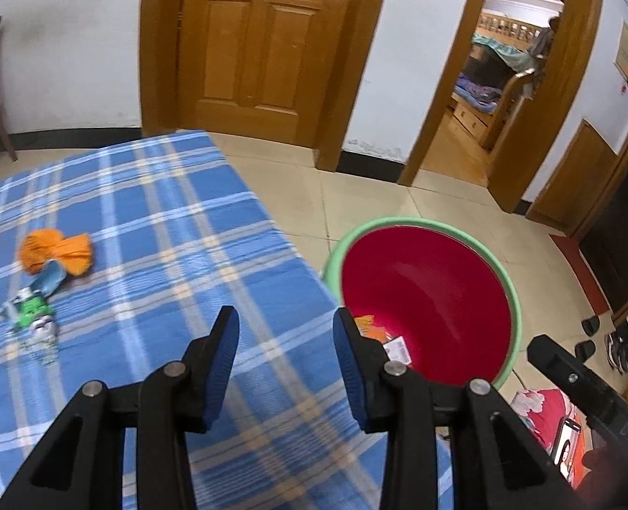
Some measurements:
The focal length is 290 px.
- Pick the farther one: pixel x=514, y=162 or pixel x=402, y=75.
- Pixel x=514, y=162
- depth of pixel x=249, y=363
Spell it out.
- Seven inches
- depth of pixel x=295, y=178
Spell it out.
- Fifty inches
